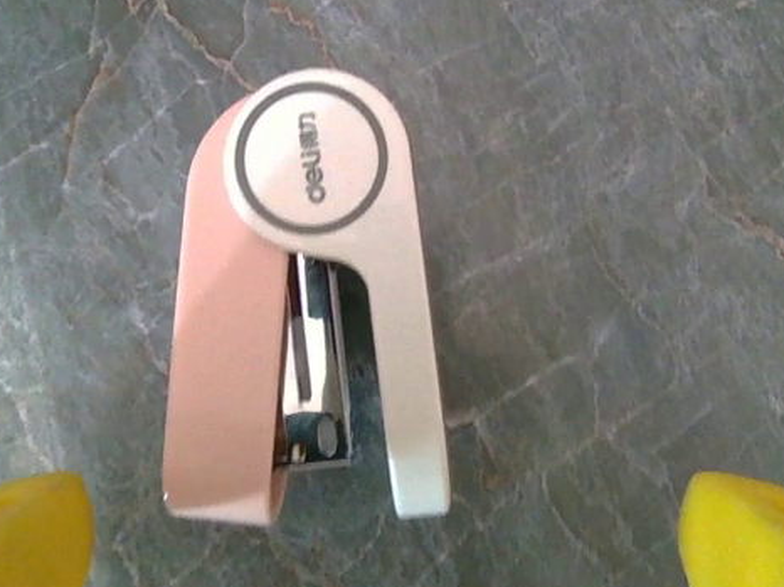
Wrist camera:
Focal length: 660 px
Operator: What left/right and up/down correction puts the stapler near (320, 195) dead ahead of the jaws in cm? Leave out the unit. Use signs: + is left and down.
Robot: (0.9, -4.1)
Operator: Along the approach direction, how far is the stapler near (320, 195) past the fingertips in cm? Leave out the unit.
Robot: 1.6
